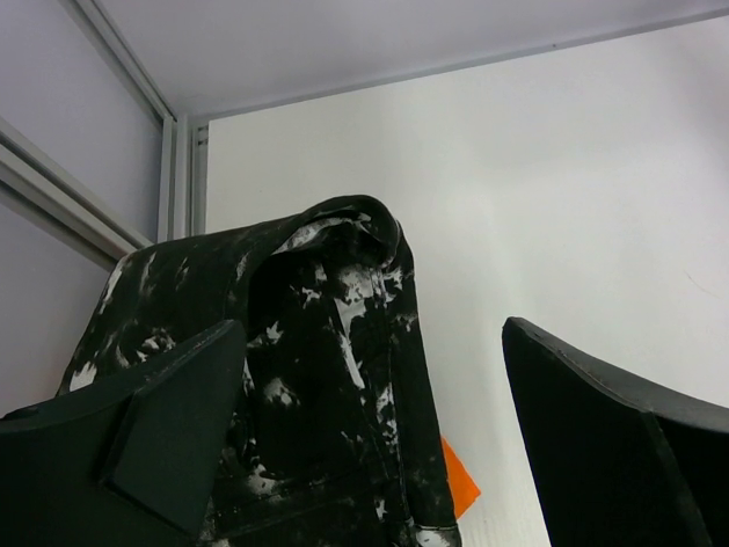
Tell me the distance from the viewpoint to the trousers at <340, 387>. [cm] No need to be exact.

That's 33 cm.

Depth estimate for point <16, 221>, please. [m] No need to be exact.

That's 0.38 m.

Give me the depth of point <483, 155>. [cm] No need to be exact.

Depth: 61 cm.

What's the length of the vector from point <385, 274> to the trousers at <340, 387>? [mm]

Just about 90 mm.

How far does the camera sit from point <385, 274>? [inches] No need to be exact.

Estimated at 14 in.

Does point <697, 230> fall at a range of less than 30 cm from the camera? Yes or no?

no

